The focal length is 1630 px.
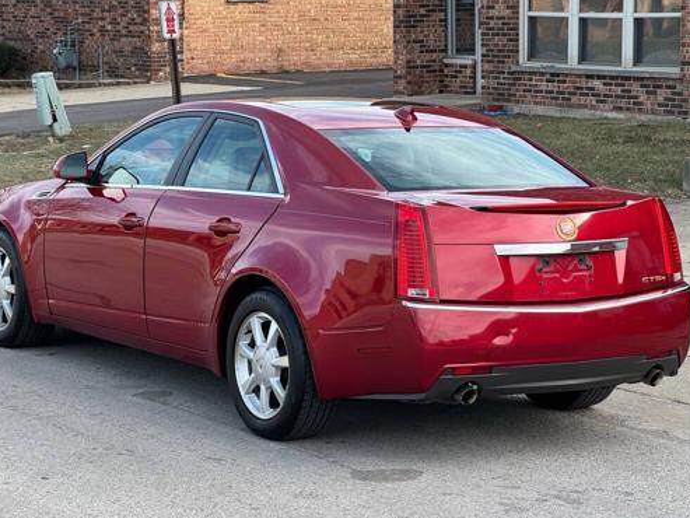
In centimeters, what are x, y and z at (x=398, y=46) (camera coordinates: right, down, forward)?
(84, -333, 2561)

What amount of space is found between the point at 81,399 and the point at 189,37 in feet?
80.8

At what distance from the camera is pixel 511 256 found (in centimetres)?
695

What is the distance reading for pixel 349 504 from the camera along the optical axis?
21.4 ft

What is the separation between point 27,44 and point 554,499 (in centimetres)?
2977

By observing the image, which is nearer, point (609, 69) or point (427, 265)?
point (427, 265)

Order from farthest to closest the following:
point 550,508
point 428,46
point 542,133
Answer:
point 428,46 → point 542,133 → point 550,508

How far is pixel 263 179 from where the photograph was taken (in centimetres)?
782

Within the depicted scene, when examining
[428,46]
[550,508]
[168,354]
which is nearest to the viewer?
[550,508]

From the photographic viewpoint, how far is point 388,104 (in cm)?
857

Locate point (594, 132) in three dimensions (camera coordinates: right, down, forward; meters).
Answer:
(3.01, -1.53, 19.72)

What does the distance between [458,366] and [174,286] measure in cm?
184

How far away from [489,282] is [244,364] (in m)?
1.36

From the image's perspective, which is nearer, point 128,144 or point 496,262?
point 496,262

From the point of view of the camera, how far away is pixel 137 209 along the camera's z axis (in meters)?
8.46

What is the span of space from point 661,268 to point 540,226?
0.72 meters

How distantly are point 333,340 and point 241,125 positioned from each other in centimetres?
157

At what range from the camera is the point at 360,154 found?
7.63m

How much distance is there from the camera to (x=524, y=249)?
22.8 ft

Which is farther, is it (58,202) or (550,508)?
(58,202)

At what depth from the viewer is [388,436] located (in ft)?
25.3

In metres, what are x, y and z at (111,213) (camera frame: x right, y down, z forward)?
(-1.24, -0.24, 8.66)

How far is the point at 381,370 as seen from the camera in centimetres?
698
